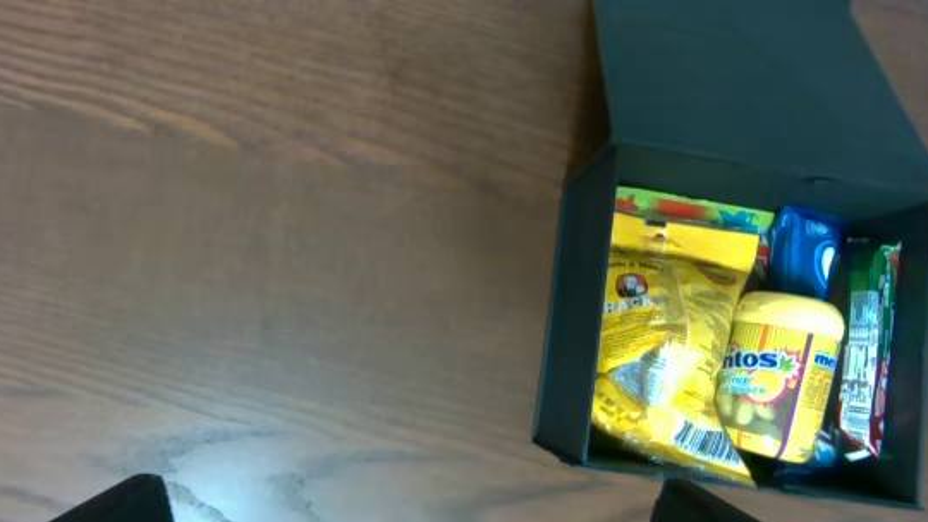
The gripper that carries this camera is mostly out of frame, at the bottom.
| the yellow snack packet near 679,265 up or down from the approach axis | down |
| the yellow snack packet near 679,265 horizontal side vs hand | right |
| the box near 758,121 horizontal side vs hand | right |
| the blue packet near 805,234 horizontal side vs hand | right |
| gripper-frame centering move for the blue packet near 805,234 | right: 257mm, down: 41mm |
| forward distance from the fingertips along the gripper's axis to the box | 273mm |
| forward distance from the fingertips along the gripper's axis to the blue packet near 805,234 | 272mm |
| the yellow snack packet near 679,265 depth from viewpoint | 341mm |
